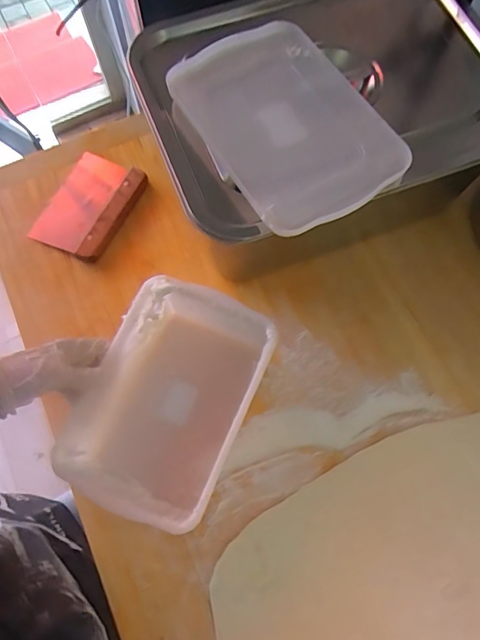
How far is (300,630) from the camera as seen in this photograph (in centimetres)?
45.2

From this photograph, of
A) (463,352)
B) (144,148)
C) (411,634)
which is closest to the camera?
(411,634)

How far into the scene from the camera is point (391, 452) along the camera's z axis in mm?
508

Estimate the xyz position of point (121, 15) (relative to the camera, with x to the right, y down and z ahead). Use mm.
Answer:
(-315, -807, 1212)

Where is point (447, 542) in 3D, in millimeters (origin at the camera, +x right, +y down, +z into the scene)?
(218, 234, 481)

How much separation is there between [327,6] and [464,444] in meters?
0.567

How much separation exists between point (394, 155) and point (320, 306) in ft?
0.650

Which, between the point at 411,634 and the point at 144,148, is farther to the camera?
the point at 144,148

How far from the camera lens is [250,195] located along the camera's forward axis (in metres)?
0.444

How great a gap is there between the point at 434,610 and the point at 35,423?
111.3 centimetres

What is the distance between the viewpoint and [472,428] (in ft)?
1.707

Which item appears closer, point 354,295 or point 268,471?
point 268,471

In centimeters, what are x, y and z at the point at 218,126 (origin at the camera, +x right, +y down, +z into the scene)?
(-2.3, -20.3, 47.9)

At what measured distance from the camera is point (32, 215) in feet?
1.958

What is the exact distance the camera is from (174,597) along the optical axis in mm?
464

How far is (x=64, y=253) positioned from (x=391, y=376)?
43.4cm

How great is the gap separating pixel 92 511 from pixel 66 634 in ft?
0.374

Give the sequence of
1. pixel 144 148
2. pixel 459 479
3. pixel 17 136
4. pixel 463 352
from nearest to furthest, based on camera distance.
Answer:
pixel 459 479, pixel 463 352, pixel 144 148, pixel 17 136

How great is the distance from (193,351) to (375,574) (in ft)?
0.977

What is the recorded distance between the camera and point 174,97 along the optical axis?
488 millimetres

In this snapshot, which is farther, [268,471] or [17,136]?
[17,136]

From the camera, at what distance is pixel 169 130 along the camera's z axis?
52.4 cm

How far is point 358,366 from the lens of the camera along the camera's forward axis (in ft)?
1.793
